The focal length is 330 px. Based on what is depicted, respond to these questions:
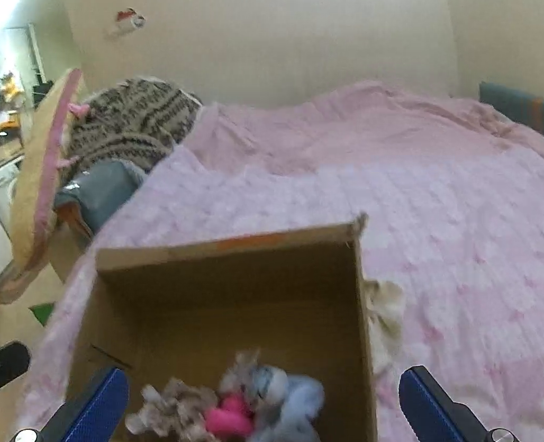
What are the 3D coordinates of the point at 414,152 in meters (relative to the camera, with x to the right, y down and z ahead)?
(0.462, -0.238, 0.987)

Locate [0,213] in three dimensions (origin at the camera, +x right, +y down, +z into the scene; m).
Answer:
(-2.357, -0.190, 2.129)

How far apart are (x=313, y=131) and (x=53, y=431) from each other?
1411 mm

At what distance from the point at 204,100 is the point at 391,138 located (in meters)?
1.06

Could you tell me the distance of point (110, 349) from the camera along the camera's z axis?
321mm

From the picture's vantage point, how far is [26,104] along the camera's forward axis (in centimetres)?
239.2

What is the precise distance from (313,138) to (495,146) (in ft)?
2.32

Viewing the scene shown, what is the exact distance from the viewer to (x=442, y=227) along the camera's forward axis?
1.793 ft

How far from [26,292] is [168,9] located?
1990 mm

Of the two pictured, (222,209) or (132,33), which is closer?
(222,209)

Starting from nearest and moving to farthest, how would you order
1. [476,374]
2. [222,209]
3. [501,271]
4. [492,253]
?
[476,374], [501,271], [492,253], [222,209]

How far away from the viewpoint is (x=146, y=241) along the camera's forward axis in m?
0.64

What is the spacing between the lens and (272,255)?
0.983ft

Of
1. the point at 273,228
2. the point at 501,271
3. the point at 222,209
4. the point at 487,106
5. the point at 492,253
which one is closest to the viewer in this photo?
the point at 501,271

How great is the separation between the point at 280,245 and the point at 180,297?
155 mm

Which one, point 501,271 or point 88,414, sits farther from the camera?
point 501,271

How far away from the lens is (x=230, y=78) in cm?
165.2

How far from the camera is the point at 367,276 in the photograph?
0.47 m

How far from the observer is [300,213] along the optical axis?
714 millimetres

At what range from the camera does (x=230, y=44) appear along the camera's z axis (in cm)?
157.2

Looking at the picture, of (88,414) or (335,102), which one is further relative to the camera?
(335,102)

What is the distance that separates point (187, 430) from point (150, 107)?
99.8 centimetres

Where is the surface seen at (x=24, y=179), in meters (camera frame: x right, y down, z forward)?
(-0.735, -0.160, 0.770)
